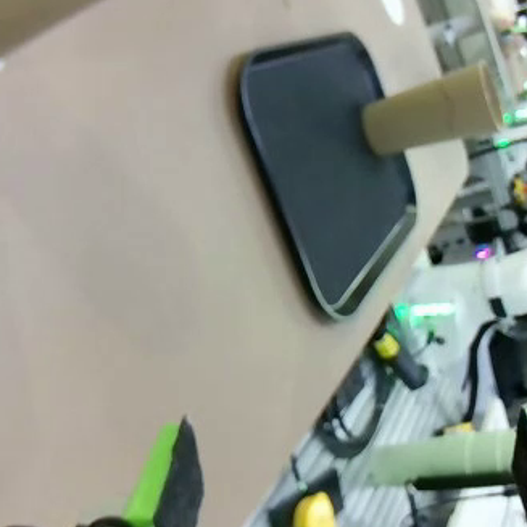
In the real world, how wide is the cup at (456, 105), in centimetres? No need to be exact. 7
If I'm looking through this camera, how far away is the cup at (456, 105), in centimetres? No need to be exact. 64
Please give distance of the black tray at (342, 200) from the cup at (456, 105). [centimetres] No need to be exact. 17
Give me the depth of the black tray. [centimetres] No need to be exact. 61
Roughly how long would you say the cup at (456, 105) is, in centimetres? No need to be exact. 16
